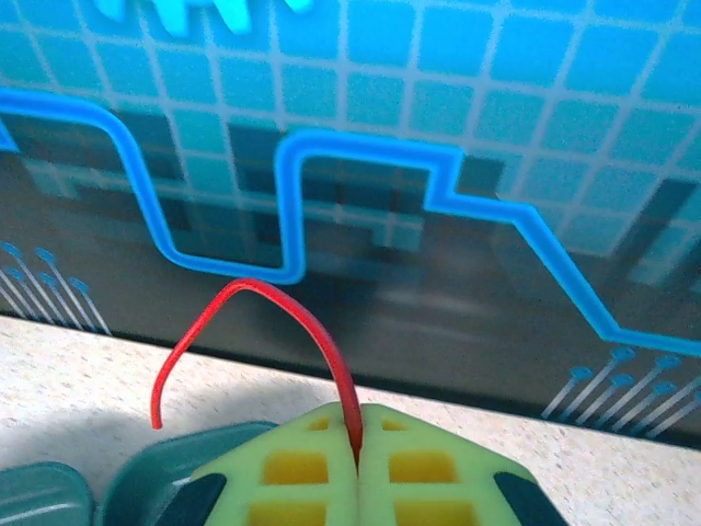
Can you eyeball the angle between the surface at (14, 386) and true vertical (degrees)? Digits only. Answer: 90
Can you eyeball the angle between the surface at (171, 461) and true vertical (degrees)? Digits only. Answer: 7
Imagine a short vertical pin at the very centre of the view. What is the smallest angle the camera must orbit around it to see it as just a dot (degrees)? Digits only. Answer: 42
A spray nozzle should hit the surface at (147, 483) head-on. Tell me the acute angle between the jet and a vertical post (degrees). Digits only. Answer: 81
